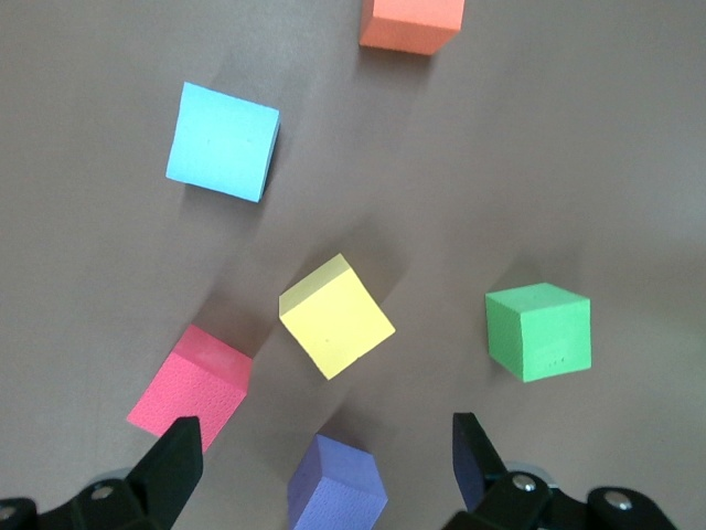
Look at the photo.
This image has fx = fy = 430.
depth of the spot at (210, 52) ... 12.3 in.
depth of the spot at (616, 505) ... 3.7 in.
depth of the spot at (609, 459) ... 17.7 in.
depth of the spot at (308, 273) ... 14.0 in.
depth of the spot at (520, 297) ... 14.4 in.
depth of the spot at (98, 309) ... 13.1 in.
